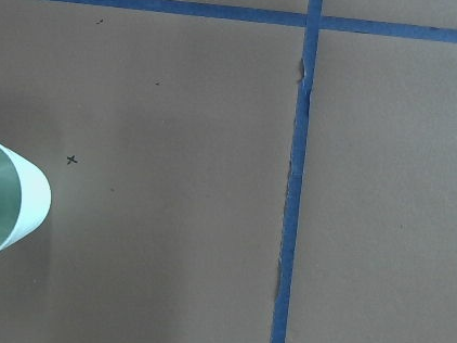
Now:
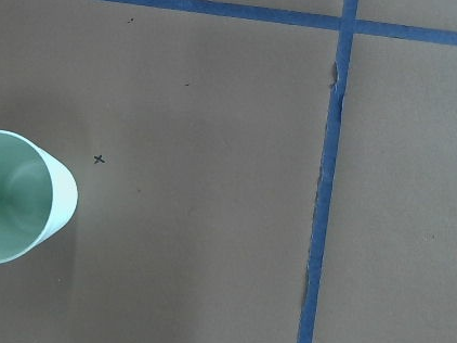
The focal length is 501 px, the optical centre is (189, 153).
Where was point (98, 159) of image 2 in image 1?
[70, 159]
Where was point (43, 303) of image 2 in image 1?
[20, 304]
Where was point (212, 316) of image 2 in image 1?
[188, 311]
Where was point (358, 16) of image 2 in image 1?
[324, 13]
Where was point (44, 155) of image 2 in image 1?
[14, 156]
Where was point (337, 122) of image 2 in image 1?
[305, 116]
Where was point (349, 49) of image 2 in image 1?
[315, 45]
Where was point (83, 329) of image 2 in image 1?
[60, 328]
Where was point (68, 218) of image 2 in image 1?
[42, 219]
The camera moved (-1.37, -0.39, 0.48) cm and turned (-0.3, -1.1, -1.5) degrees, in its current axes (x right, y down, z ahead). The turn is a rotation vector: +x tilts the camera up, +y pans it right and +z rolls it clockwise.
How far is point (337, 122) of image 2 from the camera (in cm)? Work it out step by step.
Same point in image 1: (305, 116)
Lens distortion: small
Corrected for the turn = (305, 116) rotated by (0.3, 1.1, 1.5) degrees = (316, 116)
Disparity in x = 316 − 337 = -21 px
Pixels from centre = 316 − 189 = 127 px
Depth = (focal length × move right − pixels from centre × move ahead) / disparity = (501 × (-1.37) − 127 × 0.48) / (-21) = (-686.37 − 60.96) / (-21) = -747.33 / (-21) = 35.6 cm
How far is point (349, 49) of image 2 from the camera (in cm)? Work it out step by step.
Same point in image 1: (315, 45)
Lens distortion: small
Corrected for the turn = (315, 45) rotated by (0.3, 1.1, 1.5) degrees = (328, 45)
Disparity in x = 328 − 349 = -21 px
Pixels from centre = 328 − 189 = 139 px
Depth = (focal length × move right − pixels from centre × move ahead) / disparity = (501 × (-1.37) − 139 × 0.48) / (-21) = (-686.37 − 66.72) / (-21) = -753.09 / (-21) = 35.9 cm
